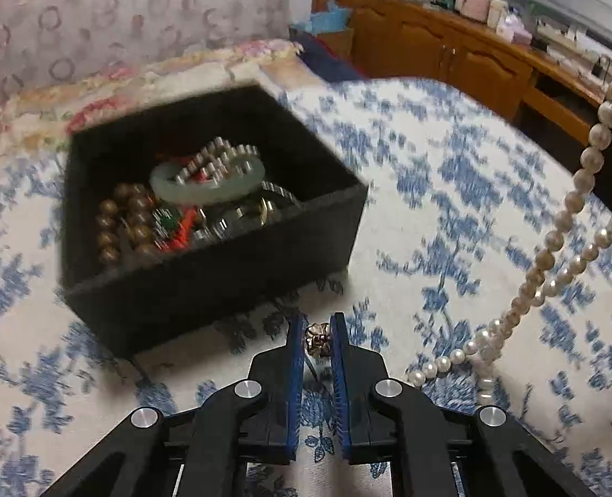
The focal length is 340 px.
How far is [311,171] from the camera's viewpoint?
0.17m

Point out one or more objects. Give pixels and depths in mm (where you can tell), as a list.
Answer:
- pearl necklace (586, 175)
- open black jewelry box (220, 273): 128 mm
- small metallic ornament (317, 337): 131 mm
- wooden dresser (455, 43): 1136 mm
- pale green bangle (209, 188)

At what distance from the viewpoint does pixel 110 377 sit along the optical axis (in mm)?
130

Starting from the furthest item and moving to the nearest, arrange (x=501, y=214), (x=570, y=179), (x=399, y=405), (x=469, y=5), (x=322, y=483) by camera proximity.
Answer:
(x=469, y=5) → (x=570, y=179) → (x=501, y=214) → (x=322, y=483) → (x=399, y=405)

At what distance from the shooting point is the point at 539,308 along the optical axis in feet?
0.56

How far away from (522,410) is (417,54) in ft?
5.28

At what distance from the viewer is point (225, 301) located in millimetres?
145

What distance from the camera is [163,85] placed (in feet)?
3.11

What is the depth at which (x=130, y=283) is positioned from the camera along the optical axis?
0.11 metres

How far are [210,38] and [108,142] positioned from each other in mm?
1973

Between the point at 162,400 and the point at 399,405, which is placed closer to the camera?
the point at 399,405

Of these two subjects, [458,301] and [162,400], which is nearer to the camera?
[162,400]

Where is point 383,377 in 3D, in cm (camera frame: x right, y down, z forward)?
(2.1, 3.6, 8.7)

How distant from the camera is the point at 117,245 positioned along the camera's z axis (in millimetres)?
169

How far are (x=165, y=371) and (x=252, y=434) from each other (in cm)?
8.7

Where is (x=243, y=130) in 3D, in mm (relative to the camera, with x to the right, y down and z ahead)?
(-44, -82, 222)

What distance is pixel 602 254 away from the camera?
0.21 meters

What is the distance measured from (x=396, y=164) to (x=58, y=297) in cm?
25.2
